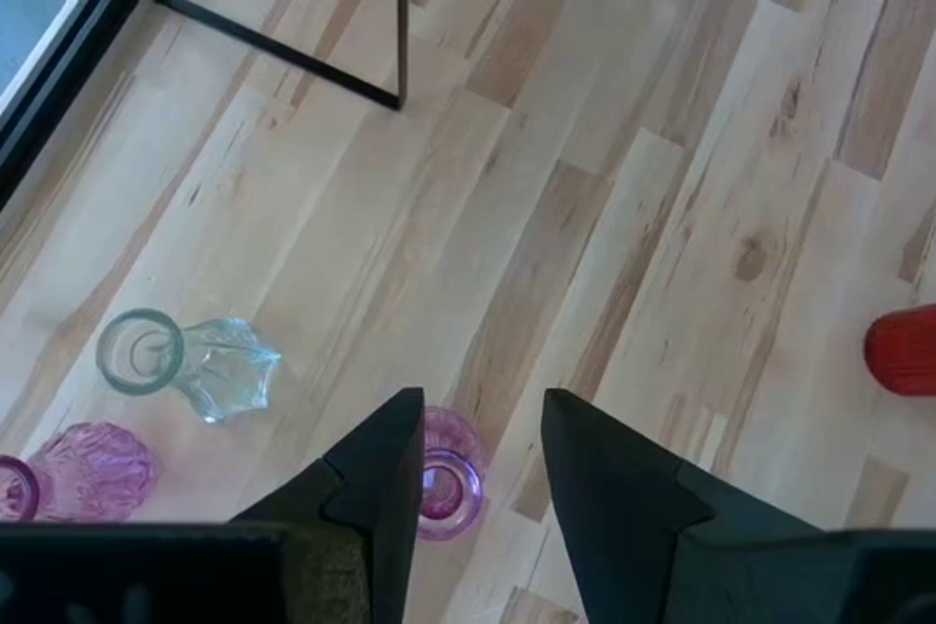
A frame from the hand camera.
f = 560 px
Input: Which way should the camera pan to push the ribbed pink vase located at (x=84, y=482) further from the centre of the view, right or left?
Output: Right.
Input: Suppose the red vase located at (x=928, y=344) got nudged directly away from the ribbed pink vase located at (x=84, y=482). Would it move to the left or right in the image?
Output: Right.
